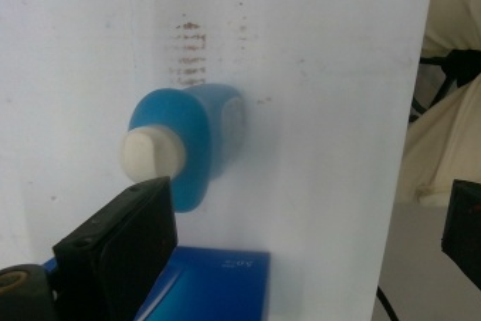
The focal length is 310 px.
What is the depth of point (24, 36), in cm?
32.8
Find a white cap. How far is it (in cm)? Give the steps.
Pixel: (153, 152)
Edge pixels: (121, 156), (183, 149)
Size in pixels = sqrt((183 - 121)**2 + (156 - 149)**2) = 62 px
Physical size ~ 3.1 cm
Depth = focal length * physical size / size in pixels = 310 * 3.1 / 62 = 15.5 cm
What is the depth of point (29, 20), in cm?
32.4
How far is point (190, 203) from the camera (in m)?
0.199
